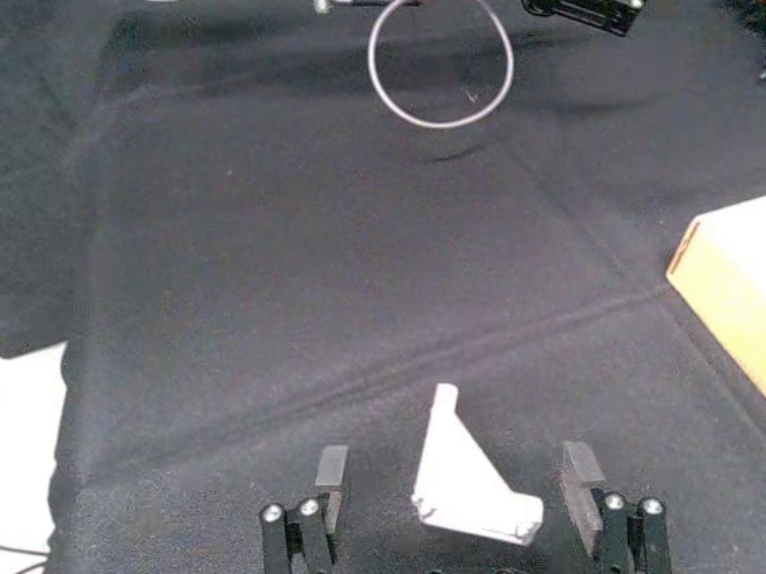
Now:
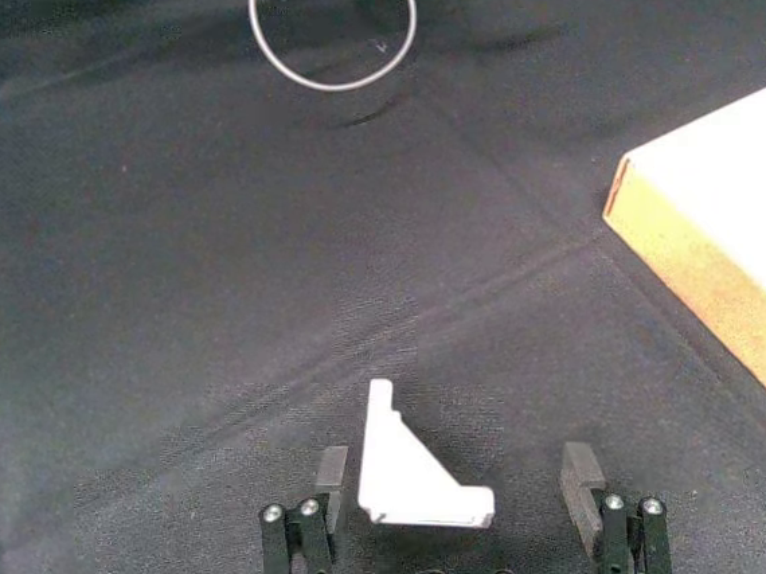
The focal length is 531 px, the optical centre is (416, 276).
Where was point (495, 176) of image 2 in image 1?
[566, 224]
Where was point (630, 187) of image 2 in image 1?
[697, 249]
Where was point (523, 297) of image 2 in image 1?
[582, 337]
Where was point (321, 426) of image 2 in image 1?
[379, 425]
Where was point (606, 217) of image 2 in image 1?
[670, 275]
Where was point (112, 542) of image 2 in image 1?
[176, 497]
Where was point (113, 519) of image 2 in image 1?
[180, 476]
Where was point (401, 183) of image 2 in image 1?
[477, 218]
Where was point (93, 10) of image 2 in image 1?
[221, 36]
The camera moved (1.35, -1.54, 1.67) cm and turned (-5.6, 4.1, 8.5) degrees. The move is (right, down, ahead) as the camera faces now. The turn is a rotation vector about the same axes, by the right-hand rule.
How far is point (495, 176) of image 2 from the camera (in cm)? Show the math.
In image 1: (566, 224)
Lens distortion: small
Without the rotation = (566, 224) rotated by (5.6, -4.1, -8.5) degrees = (515, 153)
Shift in y = 153 - 176 = -23 px
Pixels from centre = 153 - 276 = -123 px
Depth = (focal length * move down - pixels from centre * move ahead) / shift = (531 * (-1.54) - (-123) * 1.67) / (-23) = (-817.74 - (-205.41)) / (-23) = -612.33 / (-23) = 26.6 cm
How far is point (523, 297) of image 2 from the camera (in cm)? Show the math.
In image 1: (582, 337)
Lens distortion: small
Without the rotation = (582, 337) rotated by (5.6, -4.1, -8.5) degrees = (544, 263)
Shift in y = 263 - 297 = -34 px
Pixels from centre = 263 - 276 = -13 px
Depth = (focal length * move down - pixels from centre * move ahead) / shift = (531 * (-1.54) - (-13) * 1.67) / (-34) = (-817.74 - (-21.71)) / (-34) = -796.03 / (-34) = 23.4 cm
